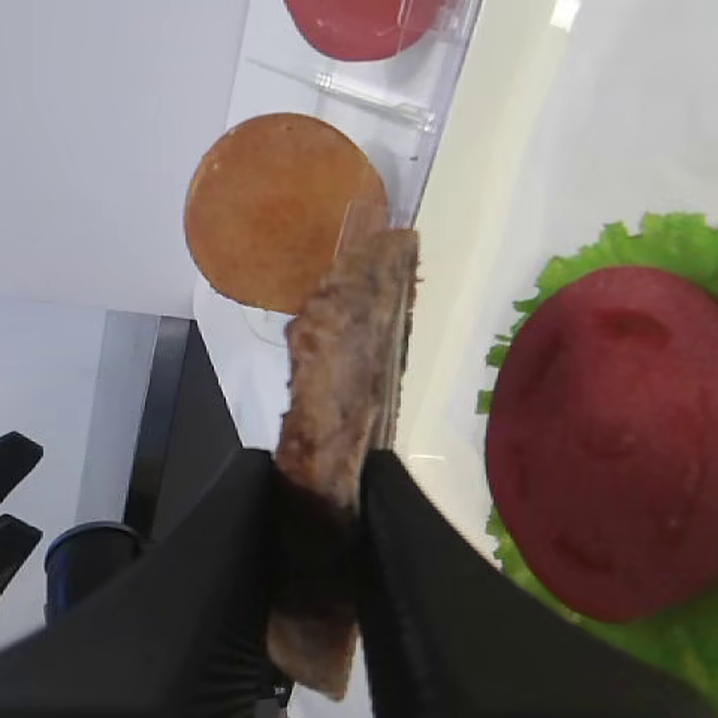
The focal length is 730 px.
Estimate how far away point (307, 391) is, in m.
0.111
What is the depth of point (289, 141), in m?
0.330
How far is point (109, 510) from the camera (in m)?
1.050
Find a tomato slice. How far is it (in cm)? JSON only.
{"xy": [637, 434], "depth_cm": 16.6}
